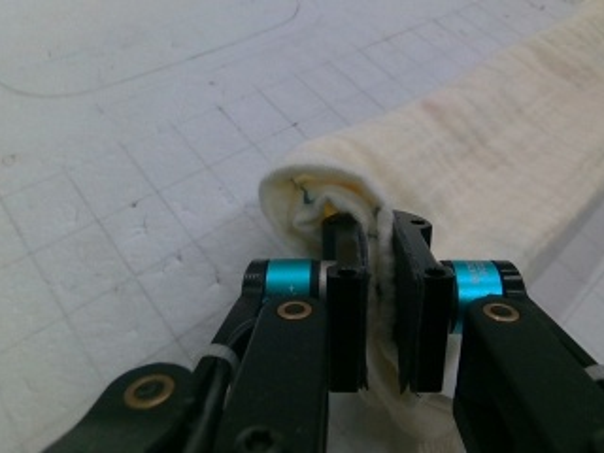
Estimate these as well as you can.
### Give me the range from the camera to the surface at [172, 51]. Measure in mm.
183 mm

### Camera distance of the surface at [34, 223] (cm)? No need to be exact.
13 cm

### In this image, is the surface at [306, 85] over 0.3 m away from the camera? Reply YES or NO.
NO

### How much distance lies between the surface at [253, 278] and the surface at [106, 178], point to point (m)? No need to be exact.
0.09 m

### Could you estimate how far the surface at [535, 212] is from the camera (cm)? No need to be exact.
13 cm

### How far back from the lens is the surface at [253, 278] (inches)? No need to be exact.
3 in

